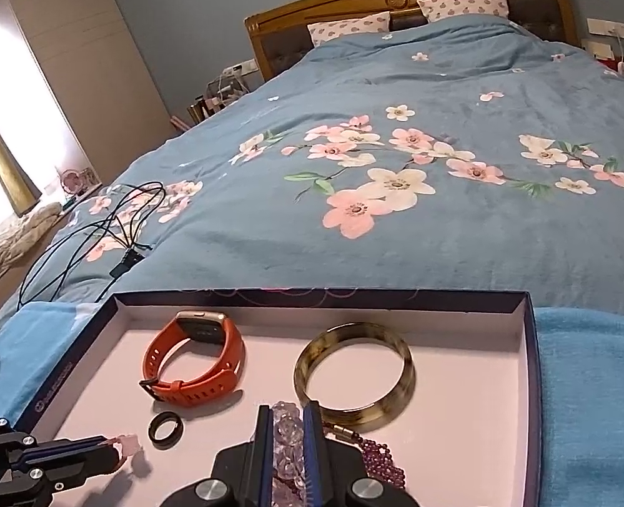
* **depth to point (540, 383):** 12.6 cm
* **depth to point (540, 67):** 103.7 cm
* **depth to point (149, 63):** 247.3 cm
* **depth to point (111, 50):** 219.7 cm
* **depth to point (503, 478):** 12.4 cm
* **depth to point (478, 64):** 117.8 cm
